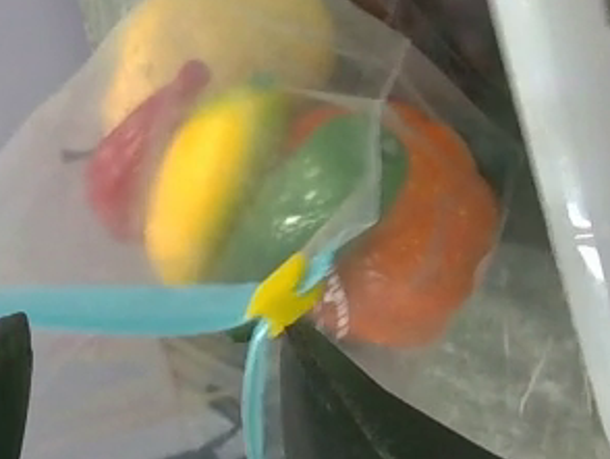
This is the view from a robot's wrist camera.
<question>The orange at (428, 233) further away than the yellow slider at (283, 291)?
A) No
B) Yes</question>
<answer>B</answer>
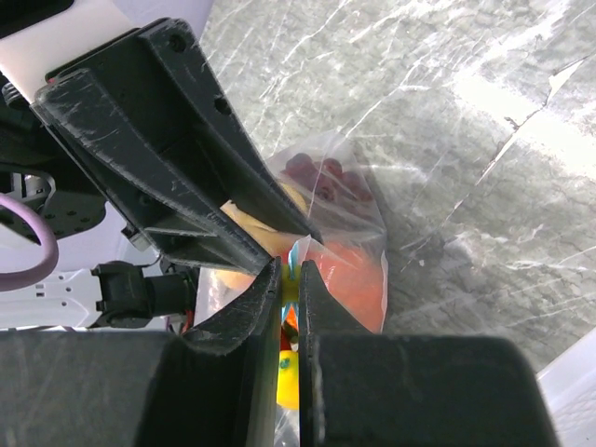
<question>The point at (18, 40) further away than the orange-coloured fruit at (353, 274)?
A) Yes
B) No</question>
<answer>B</answer>
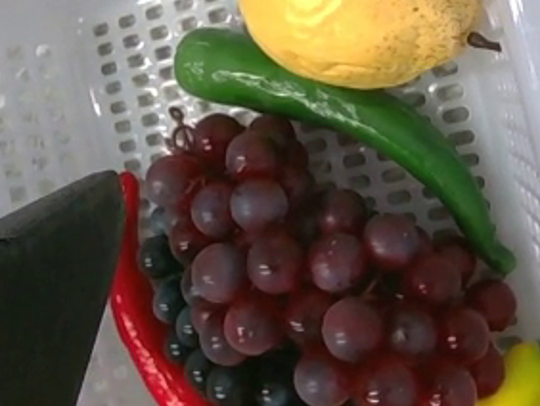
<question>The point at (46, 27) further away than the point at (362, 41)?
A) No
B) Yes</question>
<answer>B</answer>
